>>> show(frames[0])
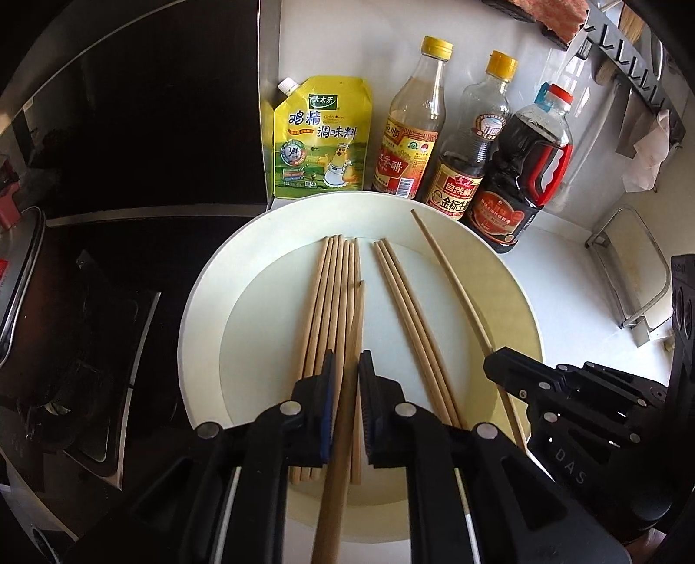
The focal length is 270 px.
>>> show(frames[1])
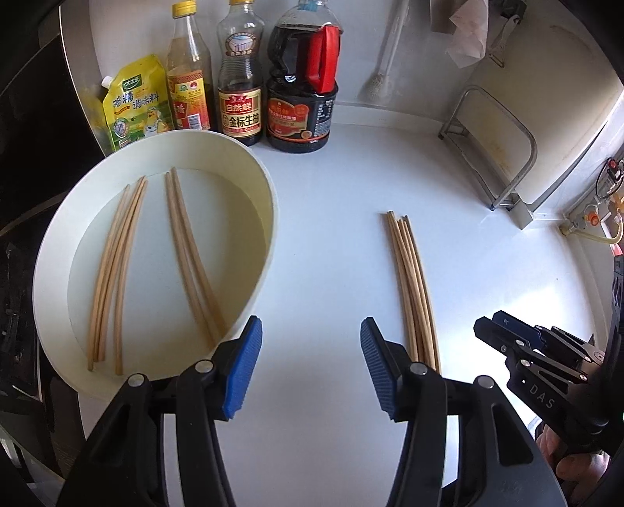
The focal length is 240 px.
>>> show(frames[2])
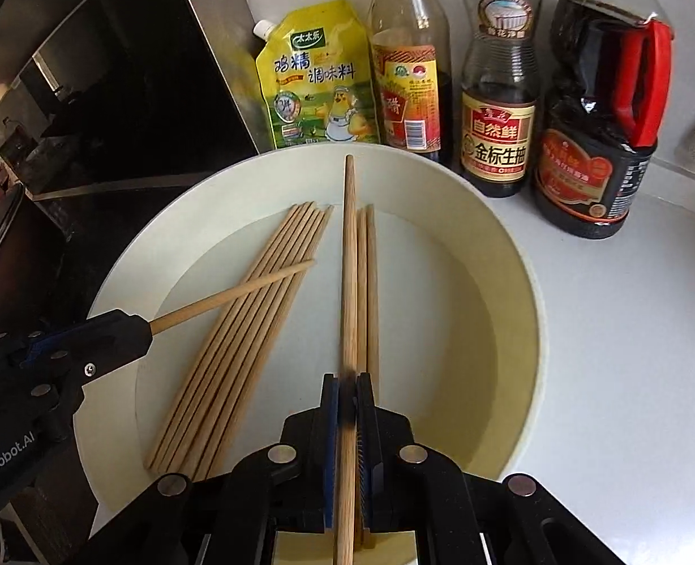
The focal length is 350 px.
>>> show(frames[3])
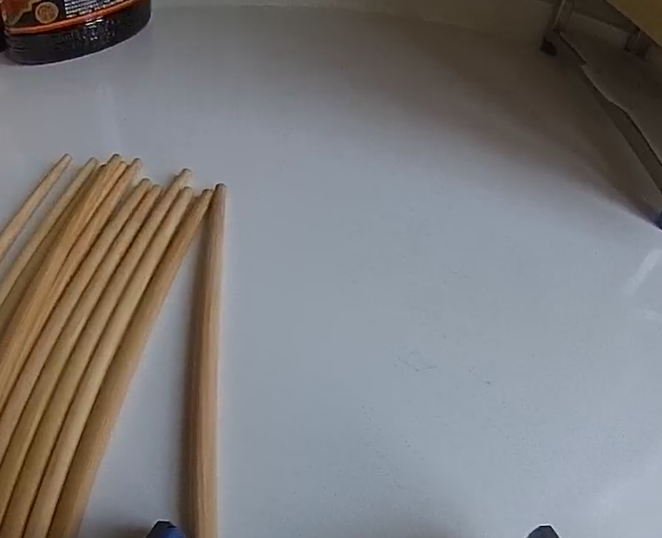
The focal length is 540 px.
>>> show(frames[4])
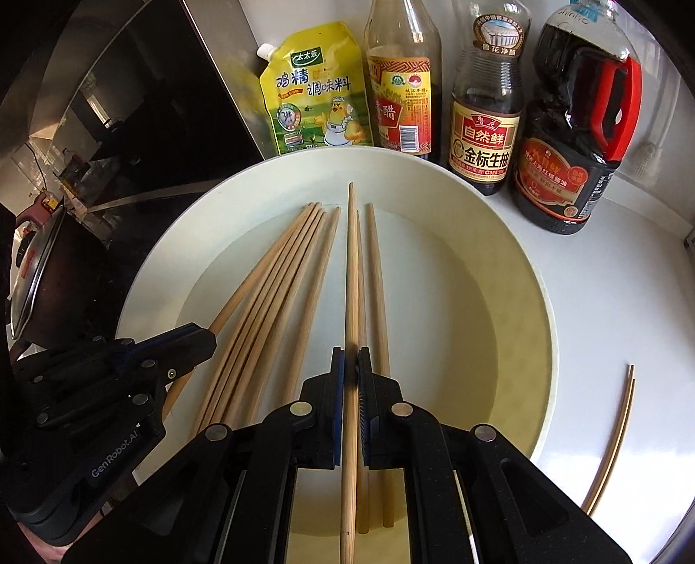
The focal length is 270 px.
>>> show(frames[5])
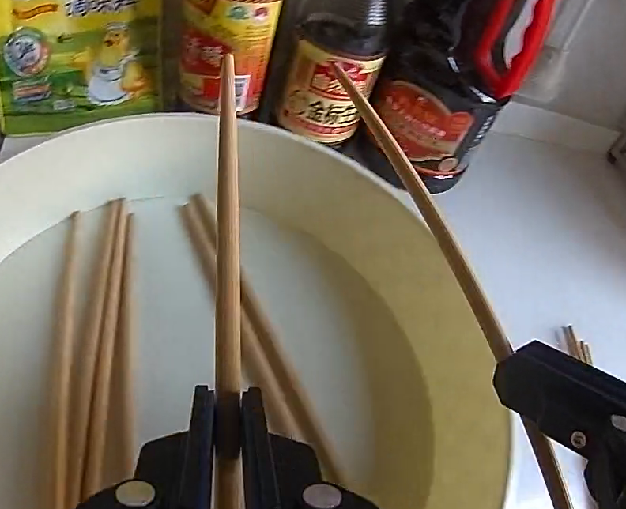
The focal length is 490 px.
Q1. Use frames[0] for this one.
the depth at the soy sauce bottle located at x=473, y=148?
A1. Its depth is about 25.3 cm.

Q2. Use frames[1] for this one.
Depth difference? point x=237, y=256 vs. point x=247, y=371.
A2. It's 13.1 cm farther away.

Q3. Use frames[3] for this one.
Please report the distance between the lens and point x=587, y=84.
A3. I'd estimate 29.2 cm.

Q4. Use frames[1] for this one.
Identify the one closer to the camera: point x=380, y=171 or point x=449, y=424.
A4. Point x=449, y=424, I think.

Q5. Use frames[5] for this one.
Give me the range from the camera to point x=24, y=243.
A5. 23.4 cm from the camera.

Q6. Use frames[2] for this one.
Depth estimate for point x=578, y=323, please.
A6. The depth is 21.3 cm.

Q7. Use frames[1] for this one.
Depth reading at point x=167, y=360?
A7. It's roughly 16.7 cm from the lens.

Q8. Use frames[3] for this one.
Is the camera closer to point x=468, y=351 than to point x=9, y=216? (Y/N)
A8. Y

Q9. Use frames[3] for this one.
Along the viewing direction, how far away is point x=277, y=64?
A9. Its depth is about 28.5 cm.

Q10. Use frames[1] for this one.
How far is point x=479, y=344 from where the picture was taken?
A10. About 22.9 cm from the camera.

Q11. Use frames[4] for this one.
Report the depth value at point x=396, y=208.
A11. Close to 20.4 cm.

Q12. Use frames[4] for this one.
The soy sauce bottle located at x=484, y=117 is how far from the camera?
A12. Around 15.7 cm.

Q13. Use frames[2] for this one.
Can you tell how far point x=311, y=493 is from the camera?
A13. 6.8 cm from the camera.

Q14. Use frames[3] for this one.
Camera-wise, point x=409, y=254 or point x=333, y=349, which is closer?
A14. Going with point x=333, y=349.

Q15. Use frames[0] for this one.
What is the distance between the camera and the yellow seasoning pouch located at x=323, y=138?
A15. 30.3 cm, roughly.

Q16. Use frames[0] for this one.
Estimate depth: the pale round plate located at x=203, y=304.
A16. 18.2 cm, roughly.

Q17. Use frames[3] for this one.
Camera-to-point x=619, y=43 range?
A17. Looks like 35.8 cm.

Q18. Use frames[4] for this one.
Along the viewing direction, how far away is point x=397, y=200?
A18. Depth: 19.7 cm.

